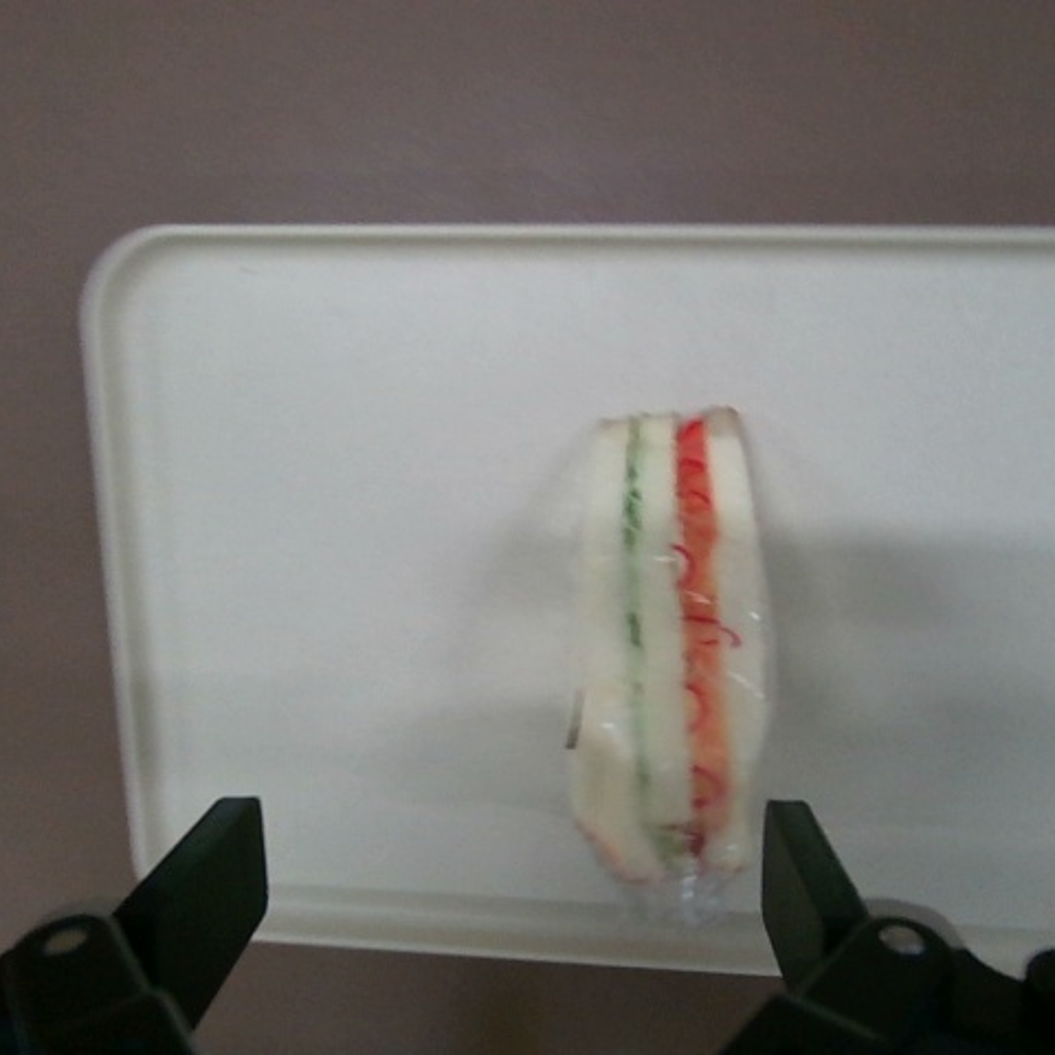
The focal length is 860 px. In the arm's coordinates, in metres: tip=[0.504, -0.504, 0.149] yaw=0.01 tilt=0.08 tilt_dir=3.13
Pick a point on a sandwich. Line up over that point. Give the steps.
Sandwich: pixel (667, 684)
Spot straight below the gripper: (563, 675)
Gap right in the picture ≈ 0.029 m
Gap up in the picture ≈ 0.002 m
Picture right, in the arm's axes = (cos(yaw), sin(yaw)) = (cos(0.01), sin(0.01)) = (1.000, 0.010)
Picture up, in the arm's axes = (-sin(yaw), cos(yaw)) = (-0.010, 1.000)
Move = gap right · picture right + gap up · picture up = 0.029 · (1.000, 0.010) + 0.002 · (-0.010, 1.000) = (0.029, 0.002) m
Goal = tip + move = (0.504, -0.504) + (0.029, 0.002) = (0.533, -0.502) m
Distance to move = √(0.029² + 0.002²) = 0.029 m
Lined up before moving (within 0.02 m)? 0.029 ≥ 0.02, so no
